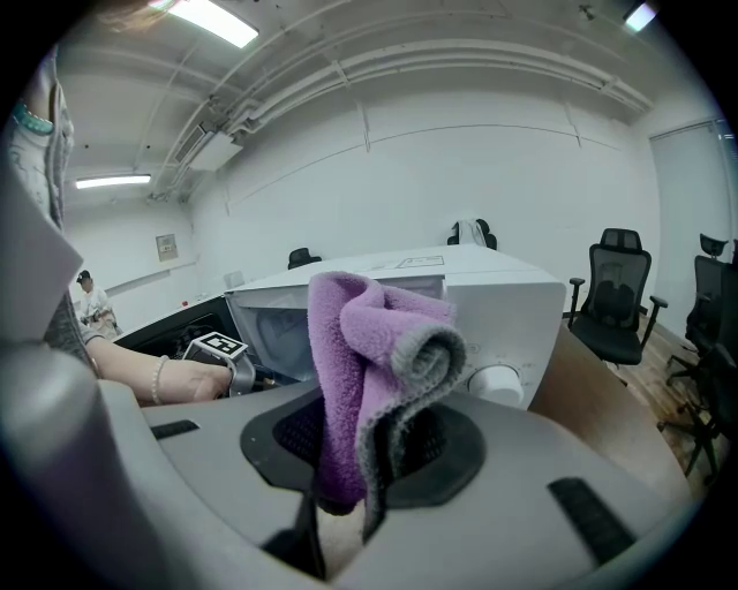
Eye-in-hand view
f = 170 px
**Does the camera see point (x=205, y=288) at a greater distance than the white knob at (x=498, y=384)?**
yes

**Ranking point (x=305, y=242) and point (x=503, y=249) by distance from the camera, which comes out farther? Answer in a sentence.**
The more distant is point (x=305, y=242).

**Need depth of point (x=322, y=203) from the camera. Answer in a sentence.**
It's about 1.94 m away.

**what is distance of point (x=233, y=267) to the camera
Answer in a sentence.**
The camera is 2.70 m from point (x=233, y=267).

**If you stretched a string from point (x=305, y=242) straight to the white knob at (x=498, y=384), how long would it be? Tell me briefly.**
Roughly 2.37 m.

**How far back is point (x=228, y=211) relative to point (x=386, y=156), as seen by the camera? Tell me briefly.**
Roughly 0.82 m farther from the camera.

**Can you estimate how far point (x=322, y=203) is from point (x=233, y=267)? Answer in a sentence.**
It's about 2.14 m.

